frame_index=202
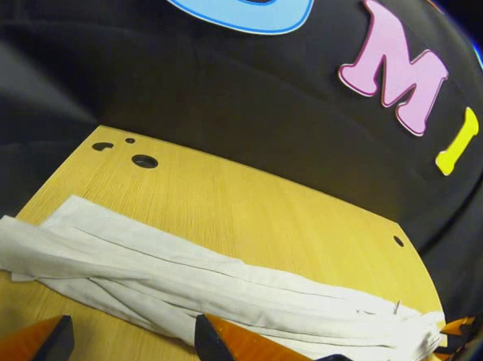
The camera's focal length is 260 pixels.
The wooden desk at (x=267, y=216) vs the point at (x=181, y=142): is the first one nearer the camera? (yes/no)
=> yes
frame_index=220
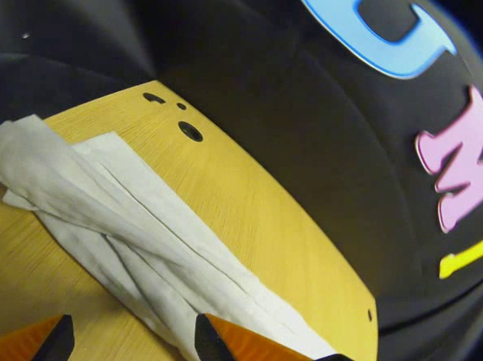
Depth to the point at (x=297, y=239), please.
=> 536 mm
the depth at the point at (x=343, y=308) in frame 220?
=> 548 mm
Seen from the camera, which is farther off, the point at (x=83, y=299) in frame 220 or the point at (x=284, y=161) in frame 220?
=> the point at (x=284, y=161) in frame 220
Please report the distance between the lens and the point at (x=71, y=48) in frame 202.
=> 419 mm
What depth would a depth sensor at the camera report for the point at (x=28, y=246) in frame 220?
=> 125 mm
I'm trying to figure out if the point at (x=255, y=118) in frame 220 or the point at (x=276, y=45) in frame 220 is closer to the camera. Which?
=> the point at (x=276, y=45) in frame 220
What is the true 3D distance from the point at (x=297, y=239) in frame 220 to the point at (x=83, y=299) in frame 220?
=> 462 mm
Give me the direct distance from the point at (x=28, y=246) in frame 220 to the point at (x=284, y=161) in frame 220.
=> 582 mm
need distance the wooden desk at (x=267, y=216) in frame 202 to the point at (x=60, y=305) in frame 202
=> 432 mm
